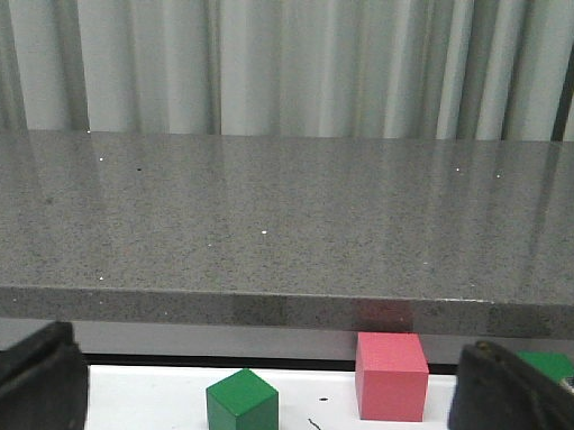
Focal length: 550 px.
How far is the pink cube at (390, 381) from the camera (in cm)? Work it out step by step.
True size ≈ 8.2 cm
Opposite edges: (390, 419), (392, 333)
Size in the image = √((392 - 390)² + (419 - 333)²) = 86 px
Distance from the camera = focal length × true size / size in the image = 550 × 8.2 / 86 = 52.4 cm
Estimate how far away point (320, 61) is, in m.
1.082
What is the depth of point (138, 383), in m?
0.578
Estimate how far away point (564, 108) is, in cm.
112.6
